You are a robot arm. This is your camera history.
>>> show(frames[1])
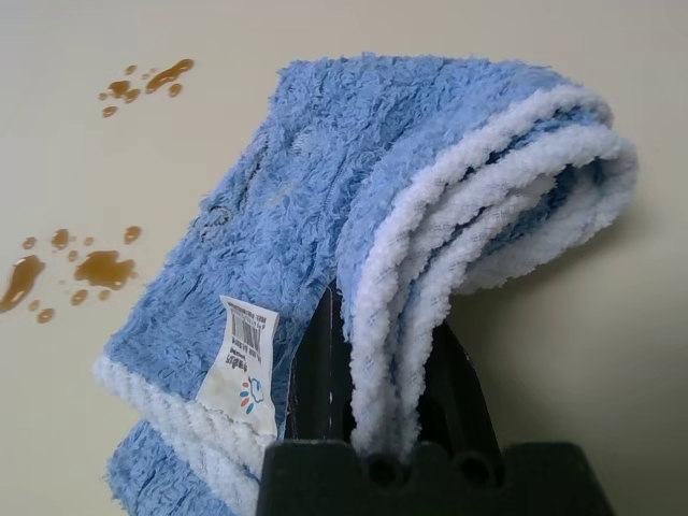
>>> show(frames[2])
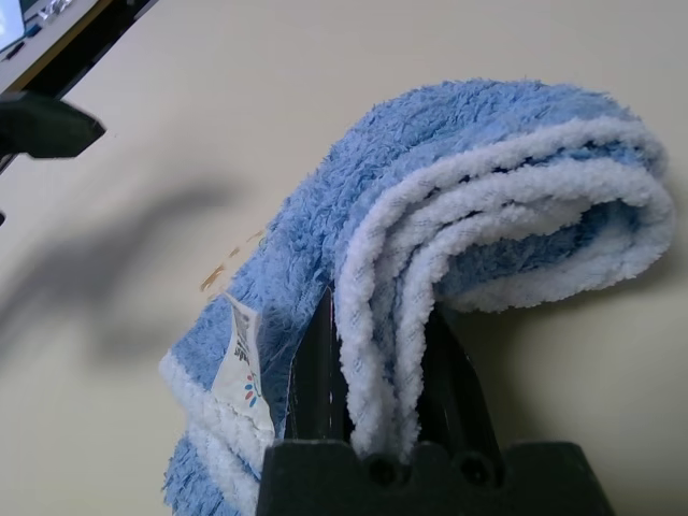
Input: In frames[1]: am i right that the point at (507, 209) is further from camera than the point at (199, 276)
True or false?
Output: false
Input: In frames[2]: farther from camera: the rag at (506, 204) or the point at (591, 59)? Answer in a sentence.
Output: The point at (591, 59) is further.
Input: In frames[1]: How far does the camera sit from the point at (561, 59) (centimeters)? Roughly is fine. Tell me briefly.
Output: Around 16 cm.
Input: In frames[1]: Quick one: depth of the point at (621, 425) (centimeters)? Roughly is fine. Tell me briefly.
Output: 11 cm, roughly.
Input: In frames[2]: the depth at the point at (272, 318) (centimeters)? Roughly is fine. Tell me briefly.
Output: Approximately 12 cm.
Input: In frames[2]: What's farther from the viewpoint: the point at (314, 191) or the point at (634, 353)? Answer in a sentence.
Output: My answer is the point at (314, 191).
